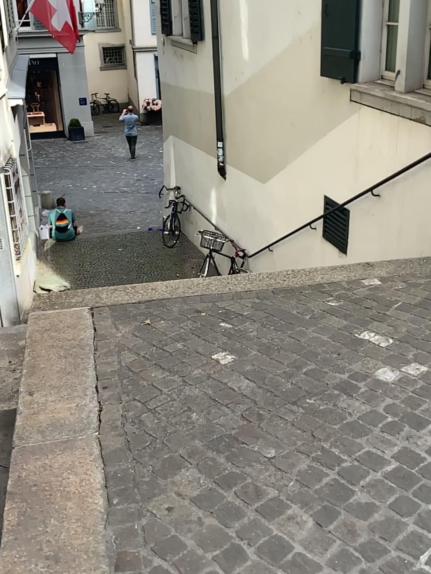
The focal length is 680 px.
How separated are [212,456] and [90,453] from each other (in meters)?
0.45

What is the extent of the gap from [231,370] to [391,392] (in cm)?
72

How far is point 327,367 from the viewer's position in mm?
3085

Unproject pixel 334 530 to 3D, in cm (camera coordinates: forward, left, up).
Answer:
(213, -37, -75)

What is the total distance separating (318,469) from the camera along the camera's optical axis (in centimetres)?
240

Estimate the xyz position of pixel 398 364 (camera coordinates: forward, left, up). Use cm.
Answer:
(308, -83, -35)

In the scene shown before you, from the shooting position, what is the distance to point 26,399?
118 inches

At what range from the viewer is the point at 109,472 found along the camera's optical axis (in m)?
2.46

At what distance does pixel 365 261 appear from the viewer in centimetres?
452

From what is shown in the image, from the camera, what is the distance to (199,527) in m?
2.17

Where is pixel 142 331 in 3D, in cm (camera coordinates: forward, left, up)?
(356, 38, -23)

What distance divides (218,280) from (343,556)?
2346mm

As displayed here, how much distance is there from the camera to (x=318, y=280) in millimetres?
4083

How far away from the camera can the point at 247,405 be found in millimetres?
2817

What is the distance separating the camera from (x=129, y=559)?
2.07 metres
